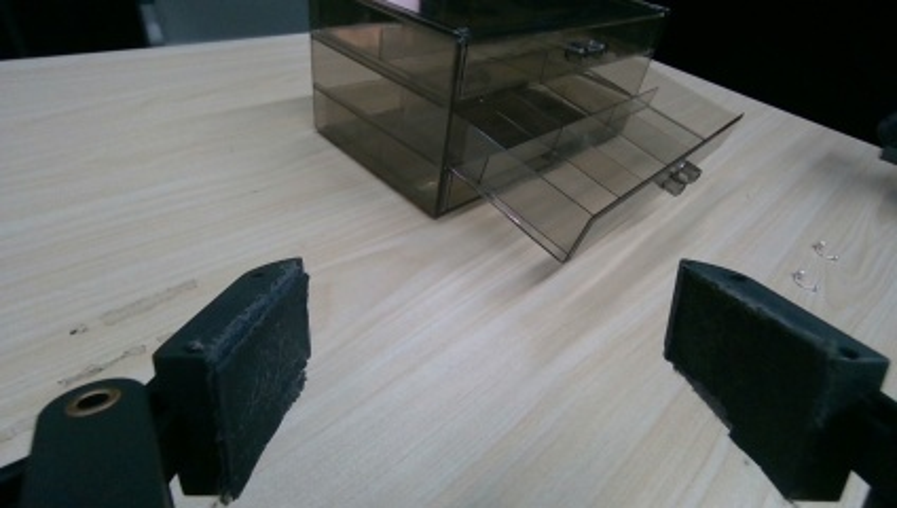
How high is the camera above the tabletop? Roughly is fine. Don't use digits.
Seven inches.
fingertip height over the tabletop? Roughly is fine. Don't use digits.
Four inches.
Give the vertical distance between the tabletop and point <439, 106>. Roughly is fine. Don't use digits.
Three inches.
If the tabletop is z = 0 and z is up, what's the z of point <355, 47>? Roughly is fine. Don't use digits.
Three inches.
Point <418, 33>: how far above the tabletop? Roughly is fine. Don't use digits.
Four inches.
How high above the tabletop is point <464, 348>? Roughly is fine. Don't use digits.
Zero inches.
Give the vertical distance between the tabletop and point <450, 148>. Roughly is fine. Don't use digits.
Two inches.
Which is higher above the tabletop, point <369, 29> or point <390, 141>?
Point <369, 29>.
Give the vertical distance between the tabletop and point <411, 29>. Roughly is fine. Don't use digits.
Four inches.
